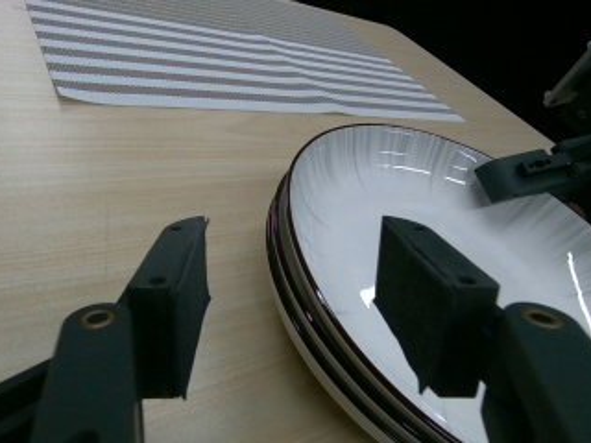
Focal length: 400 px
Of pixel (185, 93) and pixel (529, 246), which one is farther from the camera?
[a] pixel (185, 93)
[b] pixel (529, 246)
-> [a] pixel (185, 93)
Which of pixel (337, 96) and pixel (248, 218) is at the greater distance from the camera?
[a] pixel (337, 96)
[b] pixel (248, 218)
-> [a] pixel (337, 96)
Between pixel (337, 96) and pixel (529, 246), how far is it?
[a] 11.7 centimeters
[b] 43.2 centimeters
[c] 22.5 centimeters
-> [c] 22.5 centimeters
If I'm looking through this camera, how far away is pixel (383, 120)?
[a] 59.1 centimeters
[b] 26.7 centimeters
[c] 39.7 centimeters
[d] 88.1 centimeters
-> [c] 39.7 centimeters
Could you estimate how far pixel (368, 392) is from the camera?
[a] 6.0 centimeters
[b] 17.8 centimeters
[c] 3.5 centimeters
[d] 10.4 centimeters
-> [d] 10.4 centimeters
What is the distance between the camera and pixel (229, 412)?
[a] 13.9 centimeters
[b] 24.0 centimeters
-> [a] 13.9 centimeters
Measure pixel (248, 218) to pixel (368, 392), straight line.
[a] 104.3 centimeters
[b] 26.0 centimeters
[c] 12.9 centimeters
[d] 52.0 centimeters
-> [c] 12.9 centimeters
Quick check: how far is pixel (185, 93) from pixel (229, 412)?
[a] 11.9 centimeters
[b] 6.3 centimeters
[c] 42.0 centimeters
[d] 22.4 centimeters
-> [d] 22.4 centimeters
